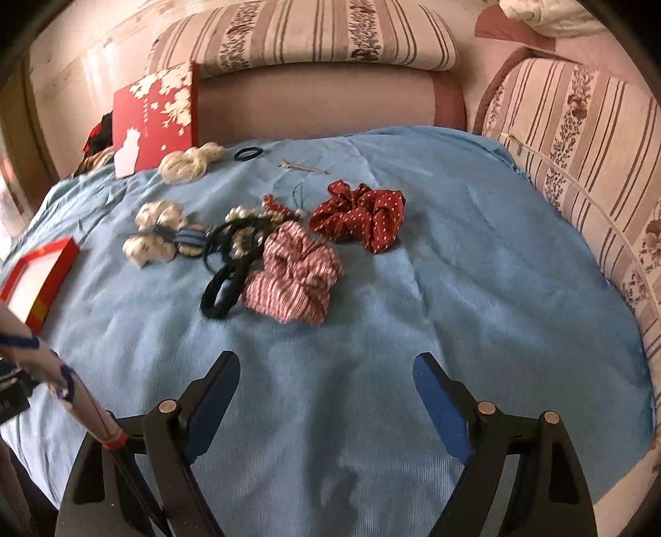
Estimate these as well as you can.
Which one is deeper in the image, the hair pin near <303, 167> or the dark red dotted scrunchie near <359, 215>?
The hair pin
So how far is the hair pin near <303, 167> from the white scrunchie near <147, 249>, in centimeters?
Roughly 25.0 centimeters
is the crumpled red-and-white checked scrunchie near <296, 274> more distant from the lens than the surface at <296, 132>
Nope
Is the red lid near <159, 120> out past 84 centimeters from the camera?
Nope
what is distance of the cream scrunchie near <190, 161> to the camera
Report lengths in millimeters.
Roughly 361 millimeters
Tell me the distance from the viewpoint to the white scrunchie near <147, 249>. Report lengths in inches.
Roughly 8.6 inches
